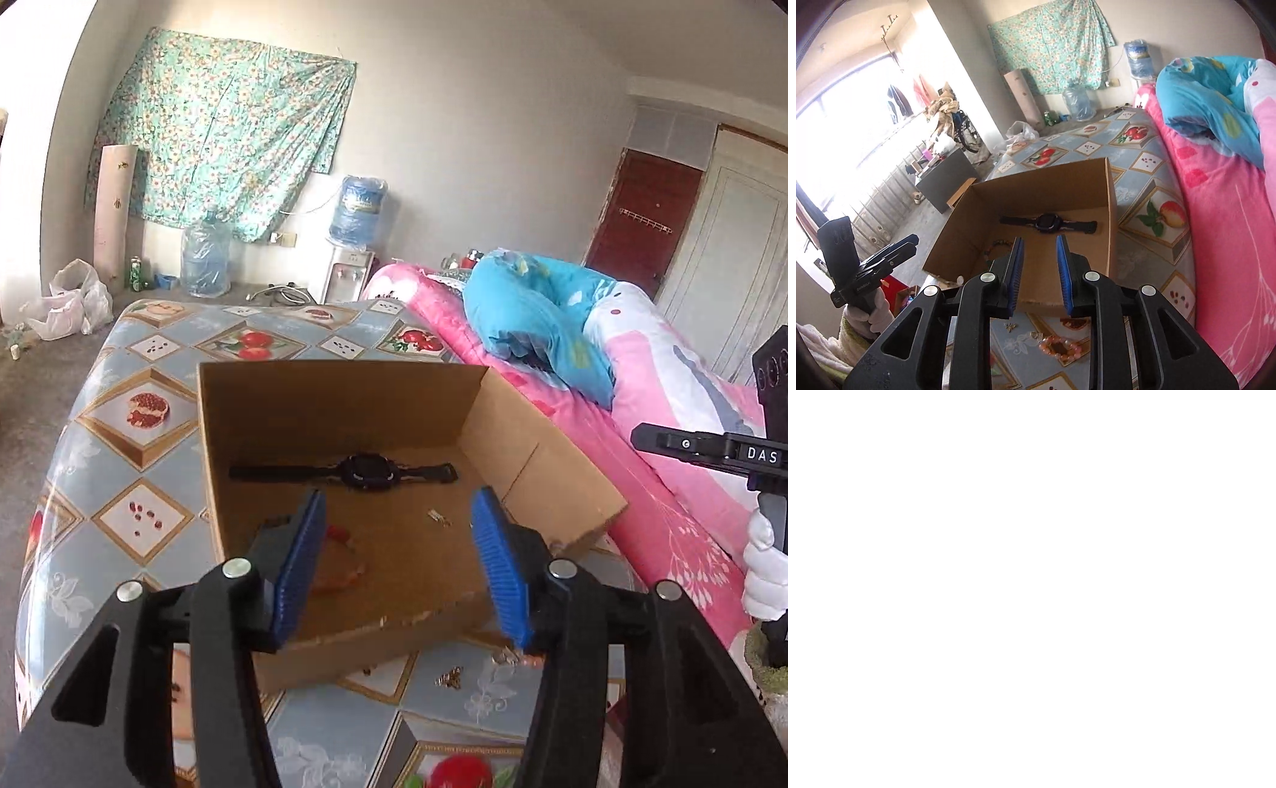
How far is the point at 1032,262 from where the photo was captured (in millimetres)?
328

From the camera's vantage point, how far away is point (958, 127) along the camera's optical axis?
6.383ft

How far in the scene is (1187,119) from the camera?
0.28m

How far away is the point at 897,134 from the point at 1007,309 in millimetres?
2874

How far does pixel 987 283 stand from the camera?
7.0 cm

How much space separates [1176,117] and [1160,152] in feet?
0.32

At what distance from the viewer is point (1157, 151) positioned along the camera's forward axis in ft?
1.20

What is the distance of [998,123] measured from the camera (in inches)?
71.60

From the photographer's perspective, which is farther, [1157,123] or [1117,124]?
[1117,124]

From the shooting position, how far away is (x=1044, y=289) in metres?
0.28

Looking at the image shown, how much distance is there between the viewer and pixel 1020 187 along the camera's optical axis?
36.4 centimetres

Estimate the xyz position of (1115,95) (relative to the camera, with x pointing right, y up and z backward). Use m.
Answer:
(0.823, 1.126, -1.701)

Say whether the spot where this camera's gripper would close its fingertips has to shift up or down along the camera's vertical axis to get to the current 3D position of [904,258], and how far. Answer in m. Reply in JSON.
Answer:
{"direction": "down", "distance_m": 0.040}

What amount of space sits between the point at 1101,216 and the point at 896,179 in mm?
2658

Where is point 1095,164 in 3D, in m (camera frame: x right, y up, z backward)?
(0.087, 0.053, -0.284)

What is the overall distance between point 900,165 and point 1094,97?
2.65 meters

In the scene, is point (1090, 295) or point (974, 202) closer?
point (1090, 295)

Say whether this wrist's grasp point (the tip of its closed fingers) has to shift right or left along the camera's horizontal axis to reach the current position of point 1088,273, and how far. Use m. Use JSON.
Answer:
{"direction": "right", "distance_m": 0.020}

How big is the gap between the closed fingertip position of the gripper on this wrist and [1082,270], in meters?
0.05

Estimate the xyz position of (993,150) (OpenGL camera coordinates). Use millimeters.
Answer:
(-508, 496, -1883)

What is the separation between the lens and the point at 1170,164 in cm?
34.2

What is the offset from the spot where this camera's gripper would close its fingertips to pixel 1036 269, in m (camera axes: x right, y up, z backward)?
(-0.010, -0.094, -0.186)

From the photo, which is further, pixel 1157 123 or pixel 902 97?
pixel 902 97

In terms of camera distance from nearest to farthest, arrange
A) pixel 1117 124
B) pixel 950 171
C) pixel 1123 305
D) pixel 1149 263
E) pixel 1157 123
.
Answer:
pixel 1123 305, pixel 1149 263, pixel 1157 123, pixel 1117 124, pixel 950 171

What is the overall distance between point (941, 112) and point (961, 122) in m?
0.29

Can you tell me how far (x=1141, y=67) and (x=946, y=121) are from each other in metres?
2.13

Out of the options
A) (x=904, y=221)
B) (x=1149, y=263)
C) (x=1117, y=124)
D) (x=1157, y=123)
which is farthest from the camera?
(x=904, y=221)
